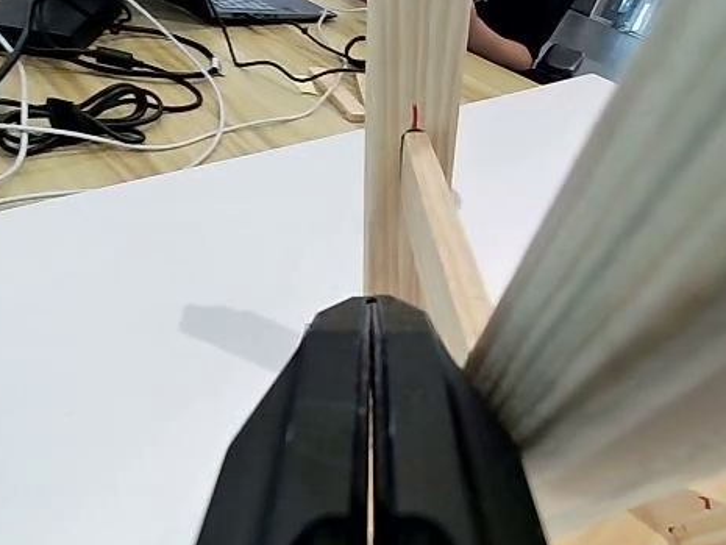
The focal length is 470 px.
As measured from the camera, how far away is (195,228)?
339 mm

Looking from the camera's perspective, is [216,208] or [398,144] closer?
[398,144]

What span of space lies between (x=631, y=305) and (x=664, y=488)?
3.8cm

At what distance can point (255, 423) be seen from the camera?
6.6 centimetres

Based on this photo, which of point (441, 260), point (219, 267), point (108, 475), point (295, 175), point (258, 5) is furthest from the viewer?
point (258, 5)

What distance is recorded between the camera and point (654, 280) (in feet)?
0.185

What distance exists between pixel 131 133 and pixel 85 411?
28.6 cm

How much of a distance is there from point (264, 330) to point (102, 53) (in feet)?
1.322

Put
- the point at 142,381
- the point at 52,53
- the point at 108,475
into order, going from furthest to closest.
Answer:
the point at 52,53 > the point at 142,381 > the point at 108,475

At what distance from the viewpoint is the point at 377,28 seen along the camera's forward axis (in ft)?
0.497

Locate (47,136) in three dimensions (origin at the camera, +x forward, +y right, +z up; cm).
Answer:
(39.2, -25.2, 10.8)

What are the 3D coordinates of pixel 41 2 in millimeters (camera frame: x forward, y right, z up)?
(526, -343, 288)

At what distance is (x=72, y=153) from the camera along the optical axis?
38.9cm

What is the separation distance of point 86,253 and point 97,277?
0.073ft

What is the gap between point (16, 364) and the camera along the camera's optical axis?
233 millimetres

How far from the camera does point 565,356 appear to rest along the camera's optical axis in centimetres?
6.7

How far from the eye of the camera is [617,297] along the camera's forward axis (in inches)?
2.38

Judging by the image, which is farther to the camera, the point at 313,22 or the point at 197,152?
the point at 313,22

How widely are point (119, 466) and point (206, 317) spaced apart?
3.74 inches

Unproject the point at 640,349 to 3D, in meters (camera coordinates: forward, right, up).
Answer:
(0.061, 0.036, -0.010)

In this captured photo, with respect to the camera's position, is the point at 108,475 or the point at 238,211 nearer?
the point at 108,475

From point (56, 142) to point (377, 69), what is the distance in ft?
1.137

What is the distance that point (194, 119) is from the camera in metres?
0.477
